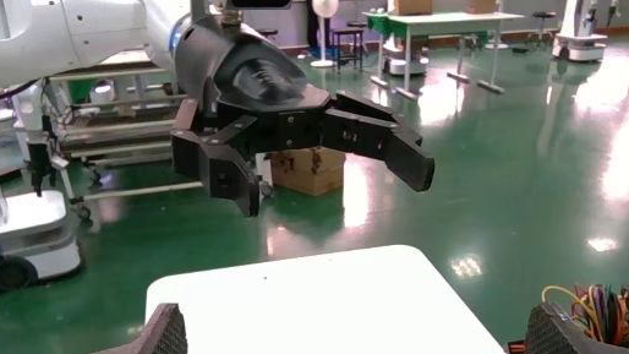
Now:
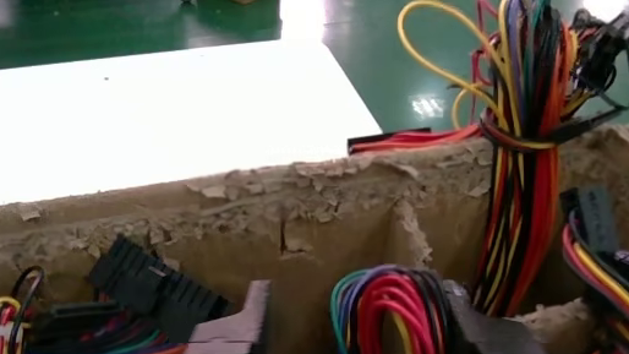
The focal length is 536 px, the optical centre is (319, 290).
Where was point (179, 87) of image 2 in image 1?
[319, 283]
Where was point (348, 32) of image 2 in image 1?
[400, 217]
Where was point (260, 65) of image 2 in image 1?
[374, 266]
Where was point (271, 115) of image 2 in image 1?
[391, 303]
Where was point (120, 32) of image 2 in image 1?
[215, 222]
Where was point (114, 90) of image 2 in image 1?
[274, 286]
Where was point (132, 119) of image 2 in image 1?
[292, 308]
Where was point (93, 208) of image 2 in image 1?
out of view
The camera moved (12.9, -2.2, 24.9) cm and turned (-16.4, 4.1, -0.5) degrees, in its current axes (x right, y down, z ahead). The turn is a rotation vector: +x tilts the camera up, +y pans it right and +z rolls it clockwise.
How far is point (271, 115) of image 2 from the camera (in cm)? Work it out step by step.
Match in image 1: (391, 303)
Lens distortion: small
With the camera's turn undone = (391, 303) rotated by (16.4, -4.1, 0.5) degrees = (354, 147)
Parallax in x = 354 - 271 = 83 px
Pixels from centre = 354 - 319 = 35 px
Depth = (focal length * move right - pixels from centre * move ahead) / parallax = (536 * 12.9 - 35 * 24.9) / 83 = (6914.4 - 871.5) / 83 = 6042.9 / 83 = 72.8 cm
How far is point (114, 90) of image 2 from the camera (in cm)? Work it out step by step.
Match in image 1: (274, 286)
Lens distortion: small
With the camera's turn undone = (274, 286) rotated by (16.4, -4.1, 0.5) degrees = (233, 126)
Parallax in x = 233 - 114 = 119 px
Pixels from centre = 233 - 319 = -86 px
Depth = (focal length * move right - pixels from centre * move ahead) / parallax = (536 * 12.9 - (-86) * 24.9) / 119 = (6914.4 - (-2141.4)) / 119 = 9055.8 / 119 = 76.1 cm
